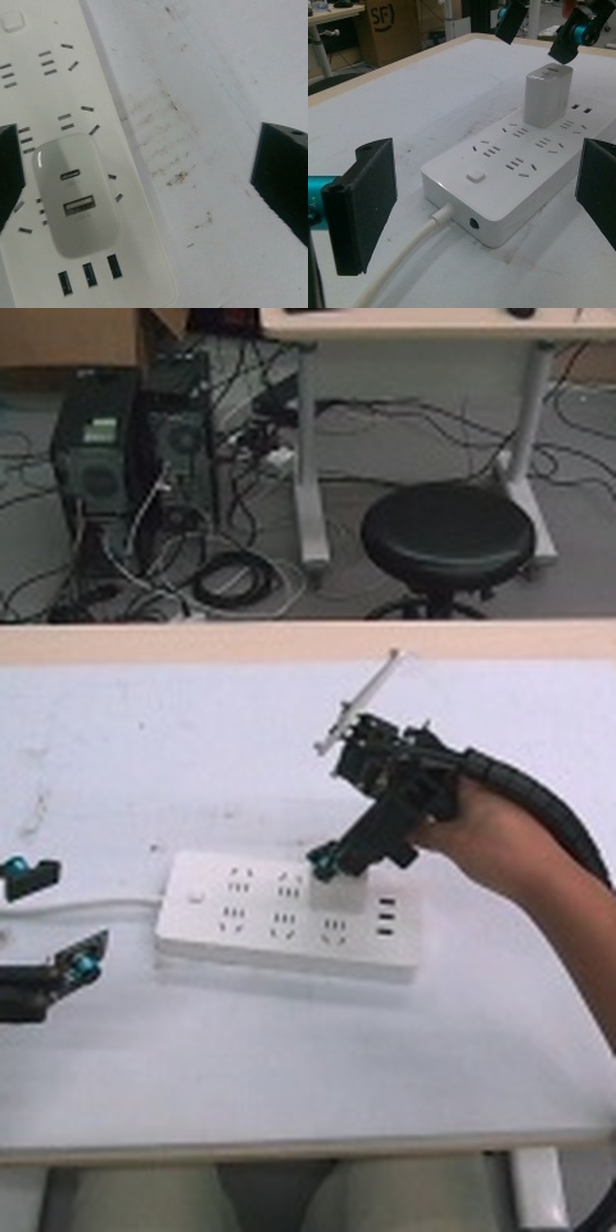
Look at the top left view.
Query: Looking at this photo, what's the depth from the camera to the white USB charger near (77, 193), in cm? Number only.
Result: 15.7
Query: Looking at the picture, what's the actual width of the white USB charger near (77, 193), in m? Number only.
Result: 0.037
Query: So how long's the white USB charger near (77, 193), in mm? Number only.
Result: 68
